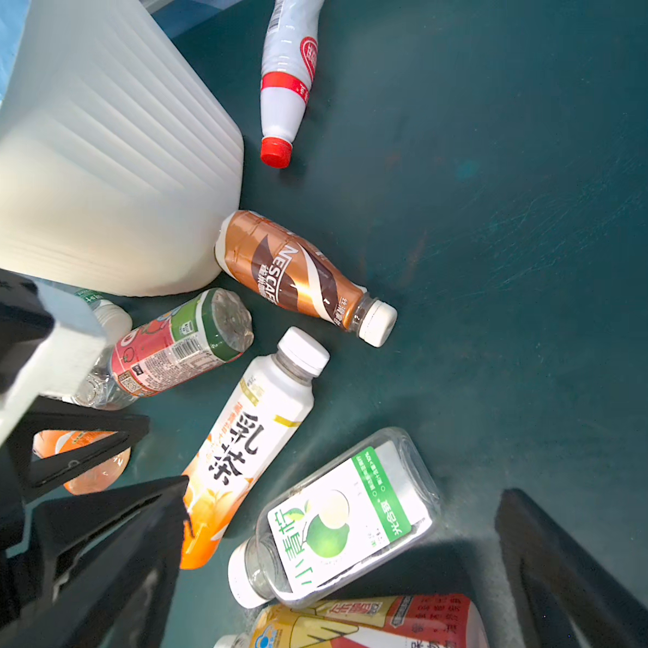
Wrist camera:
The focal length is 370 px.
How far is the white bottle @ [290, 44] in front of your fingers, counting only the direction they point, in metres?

0.369 metres or so.

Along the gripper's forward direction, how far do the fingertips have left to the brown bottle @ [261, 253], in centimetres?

22.3 centimetres ahead.

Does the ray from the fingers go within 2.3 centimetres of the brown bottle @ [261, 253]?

no

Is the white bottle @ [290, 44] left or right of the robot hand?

Hmm, left.

